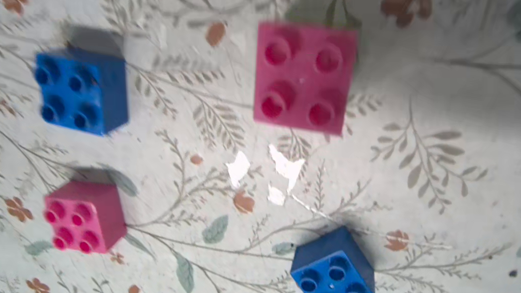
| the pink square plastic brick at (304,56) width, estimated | 0.03 metres |
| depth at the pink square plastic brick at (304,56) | 0.11 metres |
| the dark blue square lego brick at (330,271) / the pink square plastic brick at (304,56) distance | 0.10 metres |
